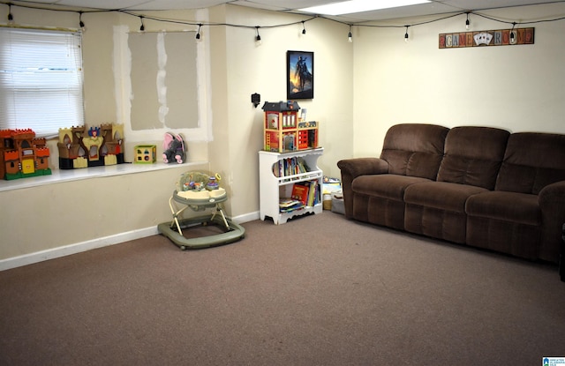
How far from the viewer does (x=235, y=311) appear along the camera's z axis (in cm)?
358

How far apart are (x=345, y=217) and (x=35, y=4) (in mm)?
3767

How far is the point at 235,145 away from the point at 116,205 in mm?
1365

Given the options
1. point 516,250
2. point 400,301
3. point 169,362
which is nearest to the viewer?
point 169,362

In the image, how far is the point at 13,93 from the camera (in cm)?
493

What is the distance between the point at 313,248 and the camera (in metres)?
4.88

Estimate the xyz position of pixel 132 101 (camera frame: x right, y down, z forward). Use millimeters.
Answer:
(-1576, -856, 5555)

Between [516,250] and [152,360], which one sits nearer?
[152,360]

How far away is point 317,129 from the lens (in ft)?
19.5

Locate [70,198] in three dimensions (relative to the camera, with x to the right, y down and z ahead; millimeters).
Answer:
(-1902, 142, 4723)

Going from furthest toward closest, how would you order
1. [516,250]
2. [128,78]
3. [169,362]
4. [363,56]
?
[363,56] → [128,78] → [516,250] → [169,362]

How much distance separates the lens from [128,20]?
5.44m

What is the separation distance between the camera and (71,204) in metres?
4.73

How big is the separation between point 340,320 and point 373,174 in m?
2.70

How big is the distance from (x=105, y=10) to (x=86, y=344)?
138 inches

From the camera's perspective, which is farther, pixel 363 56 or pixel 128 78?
pixel 363 56

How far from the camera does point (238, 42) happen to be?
5449 millimetres

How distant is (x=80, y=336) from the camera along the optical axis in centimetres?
328

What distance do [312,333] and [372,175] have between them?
2762 millimetres

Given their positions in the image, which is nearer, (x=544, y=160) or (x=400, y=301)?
(x=400, y=301)

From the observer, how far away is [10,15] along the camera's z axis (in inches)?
188

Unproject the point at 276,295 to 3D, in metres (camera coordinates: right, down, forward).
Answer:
(-0.04, 0.82, 3.83)

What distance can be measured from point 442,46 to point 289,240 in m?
2.88
